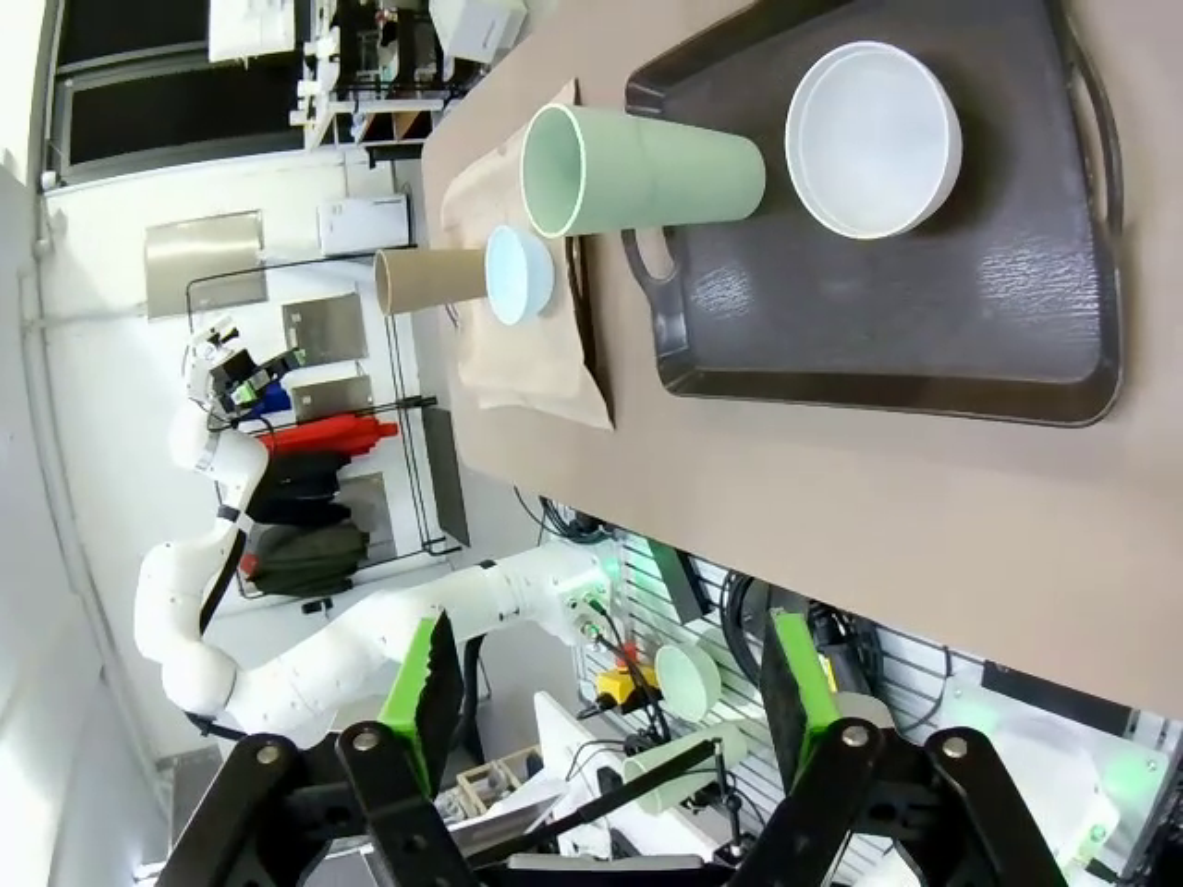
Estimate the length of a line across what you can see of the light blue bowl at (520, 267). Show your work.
Real span ≈ 10.3 cm
Edge pixels: (519, 230), (519, 322)
Span in the image = 322 − 230 = 92 px
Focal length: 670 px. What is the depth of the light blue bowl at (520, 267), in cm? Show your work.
Distance = focal length × real span / span in the image = 670 × 10.3 / 92 = 75.0 cm
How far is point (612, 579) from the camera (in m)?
1.077
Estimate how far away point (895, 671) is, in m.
0.624
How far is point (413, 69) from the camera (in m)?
2.547
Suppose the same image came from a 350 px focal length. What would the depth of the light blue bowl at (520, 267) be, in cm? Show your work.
Distance = focal length × real span / span in the image = 350 × 10.3 / 92 = 39.2 cm
